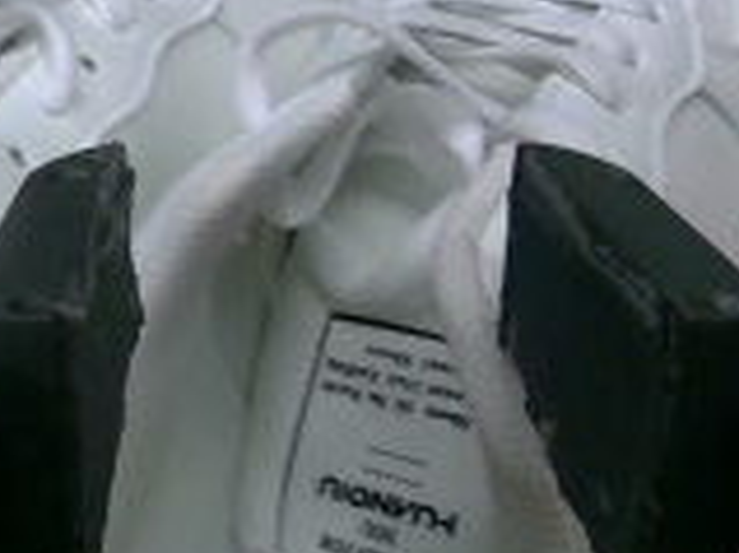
How far back from the lens is the spot at pixel column 397, row 369? (Unit: meters) Just the number.
0.159
what depth is the spot at pixel column 420, row 178 at
(Unit: meters) Just the number.
0.161
Estimate the camera's range to the spot at pixel column 462, row 34. (Unit: meters) Just the number.
0.171
At what distance from the camera does the spot at pixel column 611, row 183 appear? (Unit: meters) Just the number.
0.098
Which is the far one, the spot at pixel column 378, row 178 or the spot at pixel column 699, row 336?
spot at pixel column 378, row 178
At what distance from the camera does the spot at pixel column 541, row 118 appear? (Unit: meters) Just the number.
0.152
Kindly provide the distance between the spot at pixel column 611, row 183 and the spot at pixel column 397, row 369. (Unit: meters) Just the number.
0.068
